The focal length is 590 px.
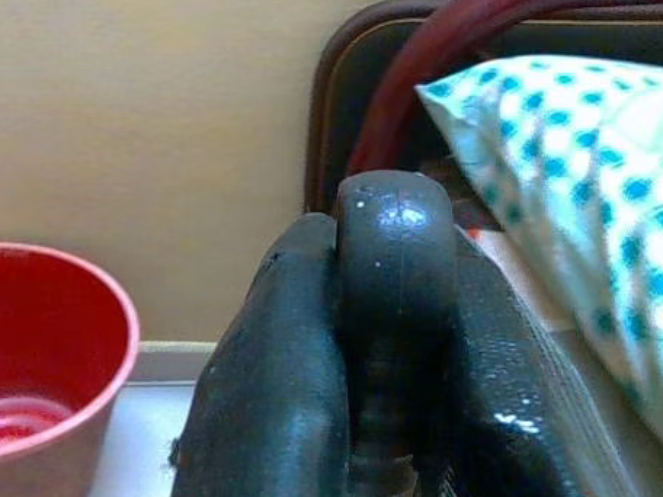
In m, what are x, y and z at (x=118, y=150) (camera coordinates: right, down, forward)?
(-0.234, -0.108, 0.637)

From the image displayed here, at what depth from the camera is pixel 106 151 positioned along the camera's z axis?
2.087ft

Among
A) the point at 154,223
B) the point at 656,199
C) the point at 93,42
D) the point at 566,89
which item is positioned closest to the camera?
the point at 656,199

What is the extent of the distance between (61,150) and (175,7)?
208mm

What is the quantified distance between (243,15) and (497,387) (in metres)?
0.562

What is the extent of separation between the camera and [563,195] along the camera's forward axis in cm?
37.5

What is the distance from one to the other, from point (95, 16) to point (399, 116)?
0.984ft

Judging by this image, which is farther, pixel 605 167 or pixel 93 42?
pixel 93 42

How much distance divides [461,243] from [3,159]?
0.668m

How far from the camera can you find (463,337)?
0.065 m

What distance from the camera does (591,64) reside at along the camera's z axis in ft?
1.466

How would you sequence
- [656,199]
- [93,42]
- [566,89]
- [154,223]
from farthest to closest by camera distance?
[154,223], [93,42], [566,89], [656,199]

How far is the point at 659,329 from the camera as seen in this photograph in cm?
30.6

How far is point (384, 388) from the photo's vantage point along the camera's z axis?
7.1 centimetres

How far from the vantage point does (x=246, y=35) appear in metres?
0.571

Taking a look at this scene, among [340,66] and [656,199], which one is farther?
[340,66]

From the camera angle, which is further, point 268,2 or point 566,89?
point 268,2

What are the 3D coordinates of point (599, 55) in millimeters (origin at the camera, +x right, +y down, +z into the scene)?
(240, -173, 520)

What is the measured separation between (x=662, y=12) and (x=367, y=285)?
0.571 metres

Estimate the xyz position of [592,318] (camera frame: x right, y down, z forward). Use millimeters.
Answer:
(151, 40, 347)

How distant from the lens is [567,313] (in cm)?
37.8

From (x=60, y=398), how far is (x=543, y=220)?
2.220ft

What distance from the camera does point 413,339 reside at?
67 mm
